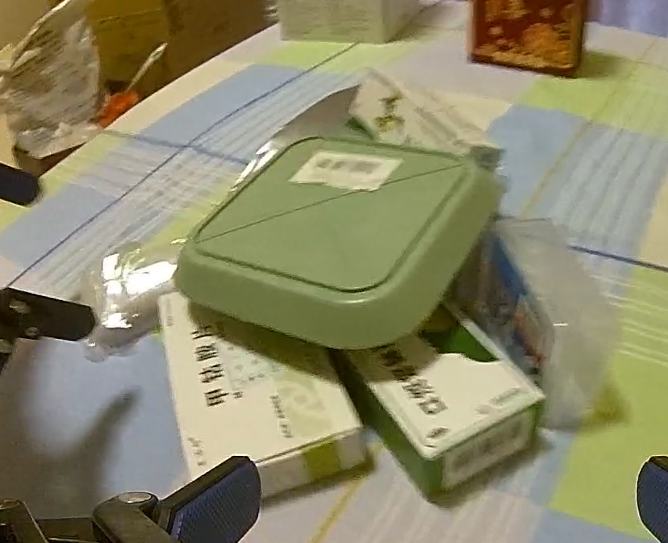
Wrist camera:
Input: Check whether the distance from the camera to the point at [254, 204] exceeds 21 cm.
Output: yep
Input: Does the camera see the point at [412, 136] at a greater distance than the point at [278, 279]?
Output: yep
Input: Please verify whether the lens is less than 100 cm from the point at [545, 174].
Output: yep
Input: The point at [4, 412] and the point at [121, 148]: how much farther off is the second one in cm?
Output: 22.9 cm
